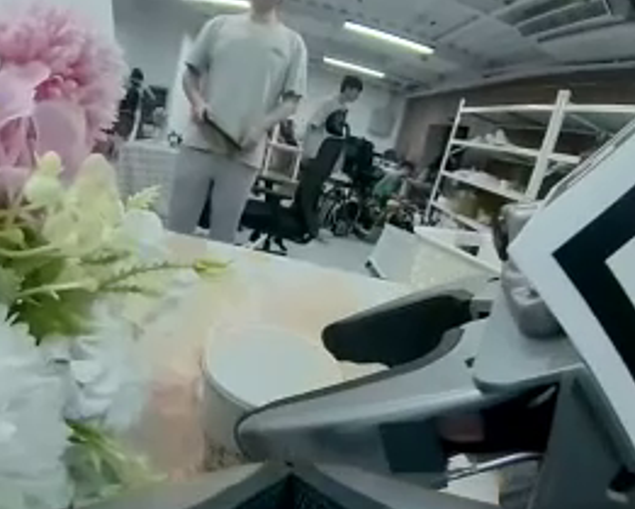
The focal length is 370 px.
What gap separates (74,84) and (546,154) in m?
3.514

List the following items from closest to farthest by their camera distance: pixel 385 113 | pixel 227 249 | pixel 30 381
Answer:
pixel 30 381
pixel 227 249
pixel 385 113

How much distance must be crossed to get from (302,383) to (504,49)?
17.518 feet

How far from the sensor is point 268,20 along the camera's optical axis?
1506mm

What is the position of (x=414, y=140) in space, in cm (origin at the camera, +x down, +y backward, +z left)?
(-172.2, -540.5, -146.6)

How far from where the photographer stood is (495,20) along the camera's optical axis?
11.071 feet

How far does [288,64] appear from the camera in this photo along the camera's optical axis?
1.563m

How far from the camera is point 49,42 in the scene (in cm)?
8.8

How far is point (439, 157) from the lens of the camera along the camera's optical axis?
492.8 centimetres

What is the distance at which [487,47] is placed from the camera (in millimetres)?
4290

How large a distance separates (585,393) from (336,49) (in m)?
6.003

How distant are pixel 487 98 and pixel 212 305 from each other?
5.448 metres

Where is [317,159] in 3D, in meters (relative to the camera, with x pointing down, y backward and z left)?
(-0.602, -2.304, -0.004)

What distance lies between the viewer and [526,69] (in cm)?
402.0

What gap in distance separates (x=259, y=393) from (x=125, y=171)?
2982 mm

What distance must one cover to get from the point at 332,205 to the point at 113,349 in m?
4.112

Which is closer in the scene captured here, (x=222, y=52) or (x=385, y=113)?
(x=222, y=52)

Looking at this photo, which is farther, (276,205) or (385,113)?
(385,113)

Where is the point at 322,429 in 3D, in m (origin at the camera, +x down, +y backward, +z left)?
(0.055, -0.107, -0.002)

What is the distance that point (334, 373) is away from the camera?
18.5 cm

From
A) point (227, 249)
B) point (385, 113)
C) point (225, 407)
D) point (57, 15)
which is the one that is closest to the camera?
point (57, 15)

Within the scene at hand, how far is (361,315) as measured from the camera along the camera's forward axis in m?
0.206

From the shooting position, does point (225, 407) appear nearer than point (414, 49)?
Yes
